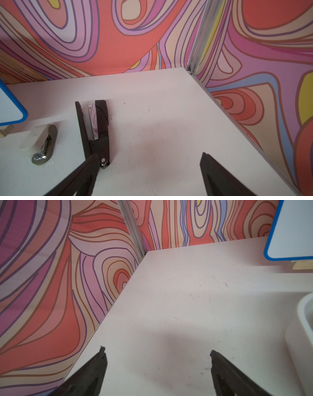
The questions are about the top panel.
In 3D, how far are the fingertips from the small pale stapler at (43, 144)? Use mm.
approx. 228 mm

